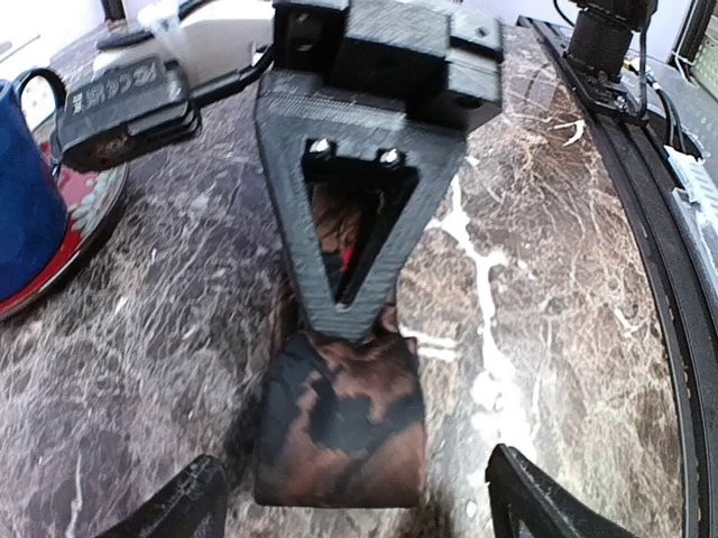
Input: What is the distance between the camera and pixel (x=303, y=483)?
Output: 0.077 m
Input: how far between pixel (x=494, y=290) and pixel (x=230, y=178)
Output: 0.150 m
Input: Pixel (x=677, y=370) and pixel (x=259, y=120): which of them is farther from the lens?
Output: Pixel (x=677, y=370)
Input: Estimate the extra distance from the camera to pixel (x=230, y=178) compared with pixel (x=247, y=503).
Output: 0.096 m
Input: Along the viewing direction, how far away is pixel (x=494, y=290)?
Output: 0.161 m
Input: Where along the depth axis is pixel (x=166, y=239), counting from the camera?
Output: 0.177 m
